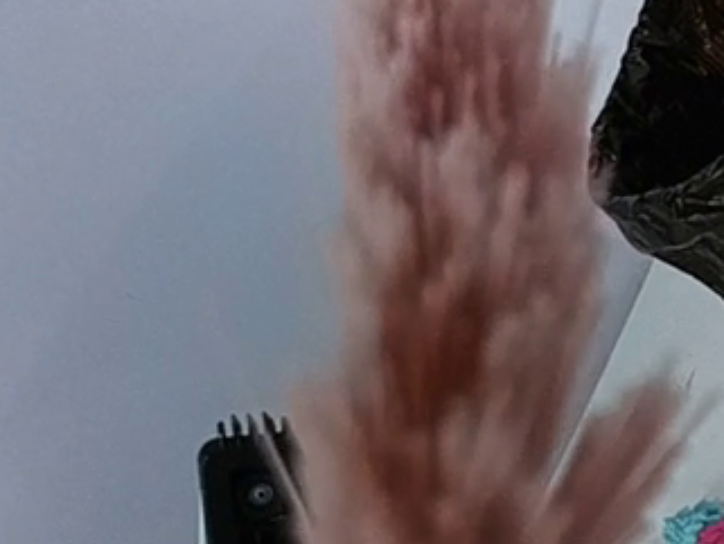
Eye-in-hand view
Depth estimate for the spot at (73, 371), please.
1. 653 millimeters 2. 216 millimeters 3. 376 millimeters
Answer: 1
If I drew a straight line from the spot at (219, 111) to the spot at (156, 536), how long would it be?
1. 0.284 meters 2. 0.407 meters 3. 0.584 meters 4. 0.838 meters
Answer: 2
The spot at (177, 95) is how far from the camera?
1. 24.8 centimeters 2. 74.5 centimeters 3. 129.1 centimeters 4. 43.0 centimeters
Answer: 2
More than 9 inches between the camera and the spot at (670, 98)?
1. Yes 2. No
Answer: 1
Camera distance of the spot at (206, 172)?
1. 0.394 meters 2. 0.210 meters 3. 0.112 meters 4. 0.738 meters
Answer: 4
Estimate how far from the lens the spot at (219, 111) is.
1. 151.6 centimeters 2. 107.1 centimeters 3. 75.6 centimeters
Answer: 3
